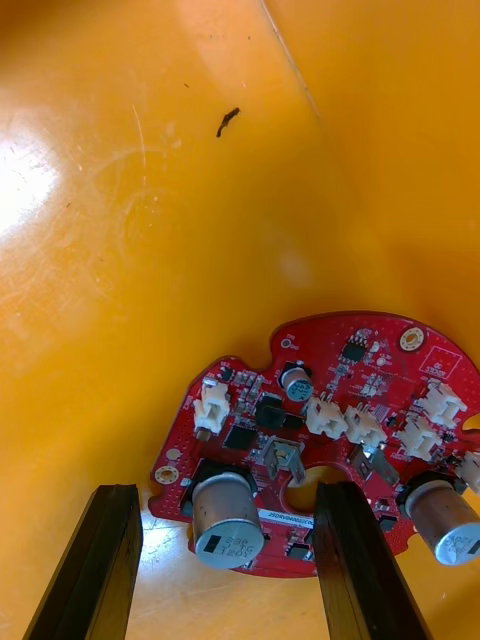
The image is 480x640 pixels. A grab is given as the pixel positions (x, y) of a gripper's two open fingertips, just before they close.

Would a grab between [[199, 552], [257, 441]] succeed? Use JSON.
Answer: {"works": true}

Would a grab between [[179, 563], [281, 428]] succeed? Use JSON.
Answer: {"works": true}

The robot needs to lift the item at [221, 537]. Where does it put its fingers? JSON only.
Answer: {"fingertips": [[145, 514], [298, 486]]}

